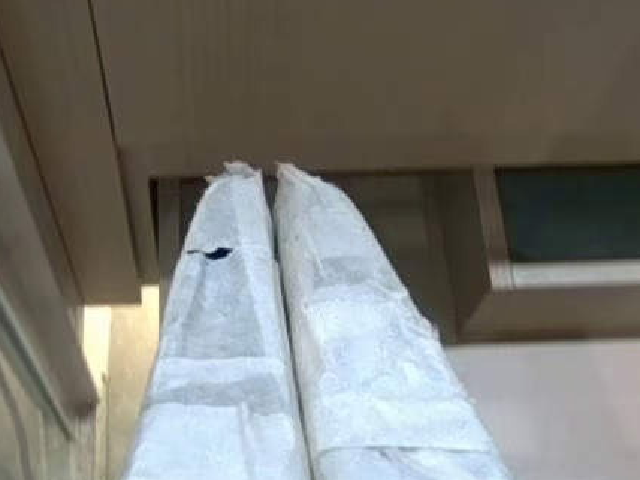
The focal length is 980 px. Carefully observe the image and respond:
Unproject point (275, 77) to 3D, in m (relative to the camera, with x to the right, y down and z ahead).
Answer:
(-0.031, -0.102, 0.605)

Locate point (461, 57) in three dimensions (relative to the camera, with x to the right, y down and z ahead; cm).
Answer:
(8.3, -11.2, 61.1)

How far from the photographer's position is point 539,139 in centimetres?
72.5

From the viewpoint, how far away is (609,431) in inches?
34.18

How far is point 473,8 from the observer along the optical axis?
0.568m

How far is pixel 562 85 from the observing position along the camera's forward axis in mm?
660

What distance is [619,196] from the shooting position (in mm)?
982

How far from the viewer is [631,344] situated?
0.906 m

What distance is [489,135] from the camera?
708 mm

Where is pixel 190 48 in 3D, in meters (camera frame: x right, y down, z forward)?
(-0.080, -0.114, 0.568)

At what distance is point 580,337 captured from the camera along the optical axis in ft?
2.963

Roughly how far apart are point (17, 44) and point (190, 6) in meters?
0.105

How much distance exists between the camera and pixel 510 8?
573 millimetres
